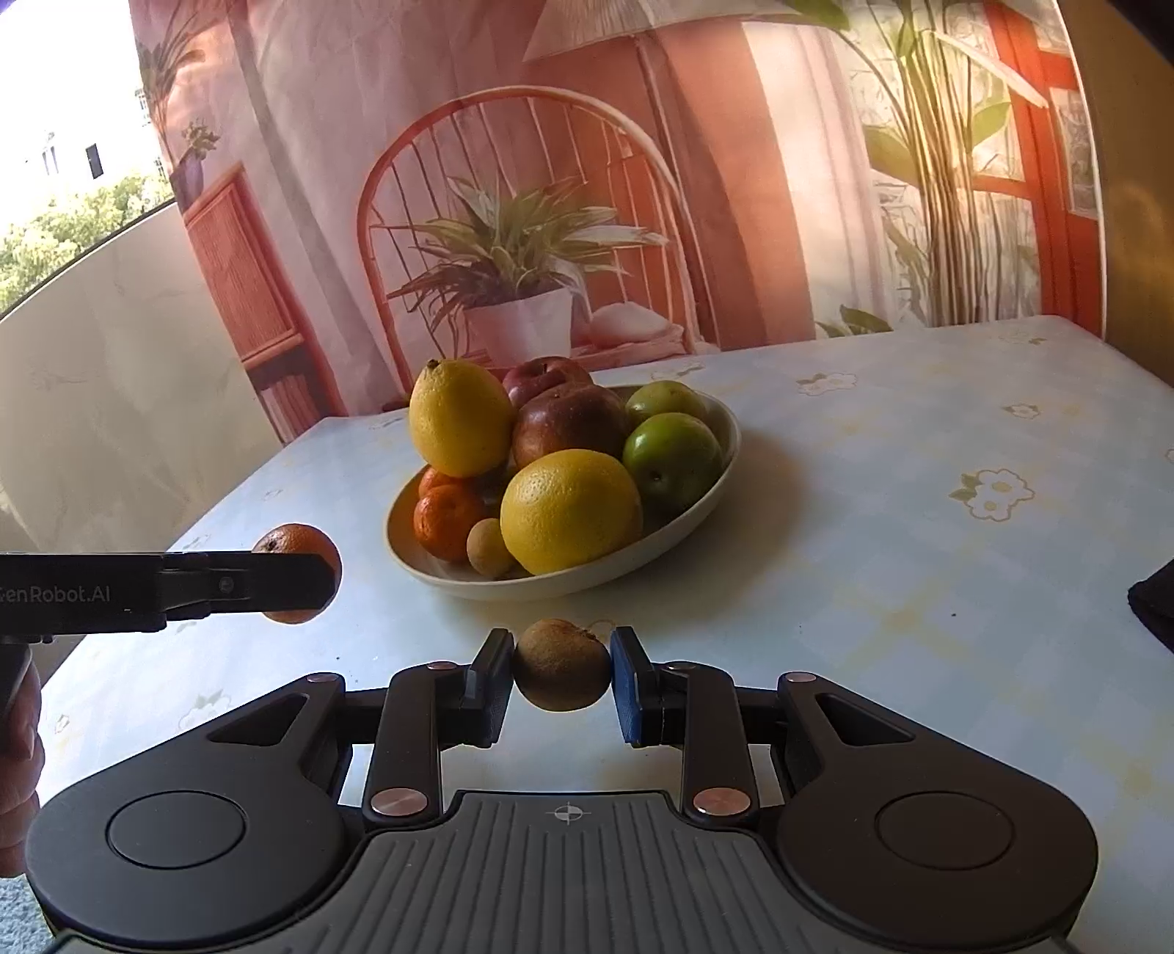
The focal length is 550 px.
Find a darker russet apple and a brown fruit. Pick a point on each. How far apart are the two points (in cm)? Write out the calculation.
Darker russet apple: pixel (569, 415), depth ≈ 25.2 cm
Brown fruit: pixel (560, 664), depth ≈ 12.3 cm
Offset across the image ≈ 8.0 cm
Depth offset = 25.2 − 12.3 = 12.9 cm
Straight-line distance = √(offset across the image² + depth offset²) = √(8.0² + 12.9²) = 15.2 cm
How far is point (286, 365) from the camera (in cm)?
75.0
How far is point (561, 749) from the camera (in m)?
0.171
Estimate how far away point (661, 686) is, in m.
0.098
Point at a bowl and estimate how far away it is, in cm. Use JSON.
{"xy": [666, 534], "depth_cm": 21.3}
